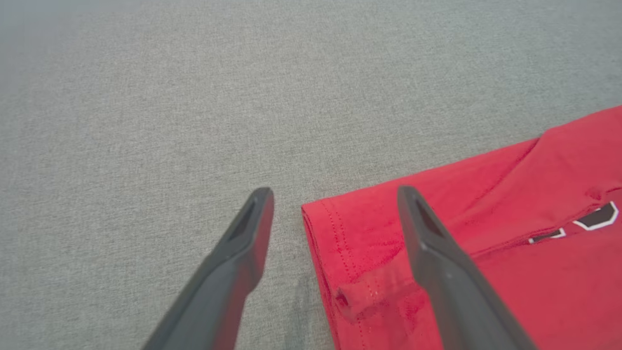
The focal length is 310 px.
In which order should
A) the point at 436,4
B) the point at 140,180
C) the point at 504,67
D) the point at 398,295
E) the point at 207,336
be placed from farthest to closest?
the point at 436,4, the point at 504,67, the point at 140,180, the point at 398,295, the point at 207,336

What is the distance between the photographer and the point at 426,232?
79 mm

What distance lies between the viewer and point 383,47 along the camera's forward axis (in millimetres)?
283

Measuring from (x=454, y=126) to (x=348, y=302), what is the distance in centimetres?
15.5

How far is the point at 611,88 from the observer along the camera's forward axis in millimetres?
248

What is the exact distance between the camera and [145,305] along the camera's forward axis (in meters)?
0.198

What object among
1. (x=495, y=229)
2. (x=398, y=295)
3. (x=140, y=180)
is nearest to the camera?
(x=398, y=295)

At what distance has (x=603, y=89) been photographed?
0.247 metres

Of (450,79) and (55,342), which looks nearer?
(55,342)

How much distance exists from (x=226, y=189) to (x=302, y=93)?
10.0 cm

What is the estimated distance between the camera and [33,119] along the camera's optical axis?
0.904 ft

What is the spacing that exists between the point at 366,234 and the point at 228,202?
0.314 ft

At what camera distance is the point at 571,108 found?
0.240 m

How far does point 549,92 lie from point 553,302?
0.178 m

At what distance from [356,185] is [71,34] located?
0.346 meters

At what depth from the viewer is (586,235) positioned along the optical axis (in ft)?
0.625

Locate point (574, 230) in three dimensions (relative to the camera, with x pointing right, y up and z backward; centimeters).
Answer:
(17.9, -3.9, -19.7)

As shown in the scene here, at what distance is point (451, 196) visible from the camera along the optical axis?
8.02 inches

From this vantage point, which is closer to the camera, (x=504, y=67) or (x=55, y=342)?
(x=55, y=342)

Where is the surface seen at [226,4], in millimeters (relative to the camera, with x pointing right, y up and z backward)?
(-94, 189, -343)

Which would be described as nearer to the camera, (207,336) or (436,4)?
(207,336)

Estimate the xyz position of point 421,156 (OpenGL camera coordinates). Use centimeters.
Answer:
(8.2, 1.3, -22.7)

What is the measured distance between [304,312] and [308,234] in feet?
0.147
